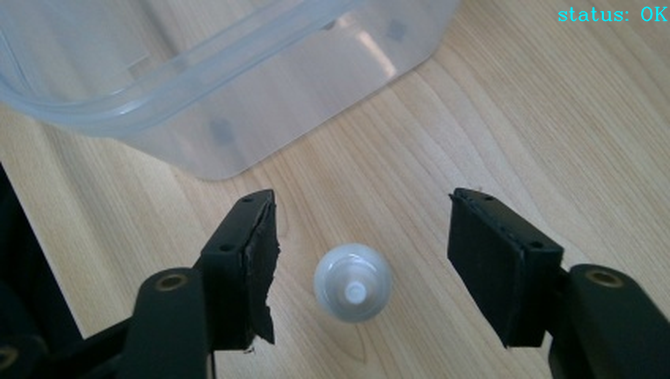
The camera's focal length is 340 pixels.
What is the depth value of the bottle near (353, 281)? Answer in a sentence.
Measured from the camera, the bottle near (353, 281) is 10.0 cm away.
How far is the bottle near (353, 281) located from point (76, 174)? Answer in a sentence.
Measured in 3D, the distance from the bottle near (353, 281) to point (76, 174) is 18.2 cm.
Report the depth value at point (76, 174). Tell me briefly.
The camera's distance to point (76, 174) comes out to 19.4 cm.
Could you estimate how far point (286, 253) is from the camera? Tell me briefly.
The distance between the lens and point (286, 253) is 18.4 cm.
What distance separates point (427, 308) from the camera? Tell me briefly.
Point (427, 308) has a depth from the camera of 17.7 cm.
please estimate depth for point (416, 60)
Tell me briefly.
Point (416, 60) appears at a camera distance of 19.2 cm.
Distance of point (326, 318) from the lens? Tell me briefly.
Point (326, 318) lies at roughly 17.7 cm from the camera.
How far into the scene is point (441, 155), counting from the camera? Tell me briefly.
The image puts point (441, 155) at a depth of 19.2 cm.
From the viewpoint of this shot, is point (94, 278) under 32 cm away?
Yes
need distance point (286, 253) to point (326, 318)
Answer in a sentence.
The real-world distance between point (286, 253) and point (326, 318) is approximately 3.9 cm.
